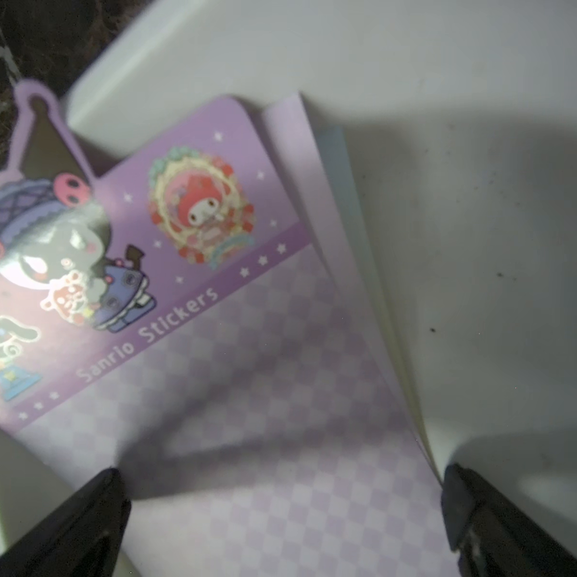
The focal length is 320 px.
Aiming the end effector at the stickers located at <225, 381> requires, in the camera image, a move up.
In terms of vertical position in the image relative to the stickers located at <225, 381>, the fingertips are further down.
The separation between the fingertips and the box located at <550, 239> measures 94 millimetres.
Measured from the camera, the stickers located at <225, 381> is 90 millimetres away.
